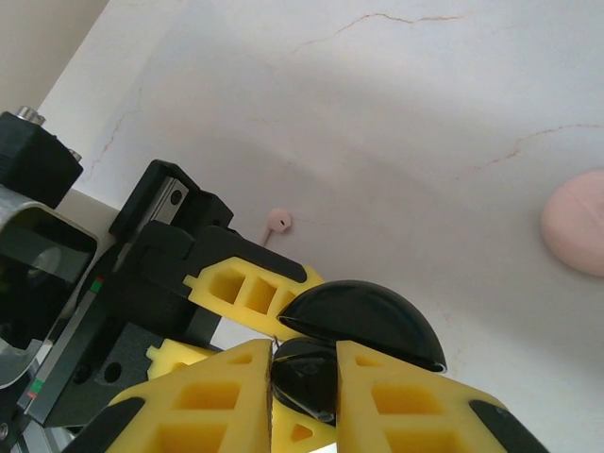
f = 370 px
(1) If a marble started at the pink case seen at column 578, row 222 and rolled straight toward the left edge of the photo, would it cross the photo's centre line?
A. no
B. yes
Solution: B
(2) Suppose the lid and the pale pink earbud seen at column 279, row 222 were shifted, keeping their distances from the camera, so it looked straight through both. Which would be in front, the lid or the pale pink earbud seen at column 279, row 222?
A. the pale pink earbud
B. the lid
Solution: B
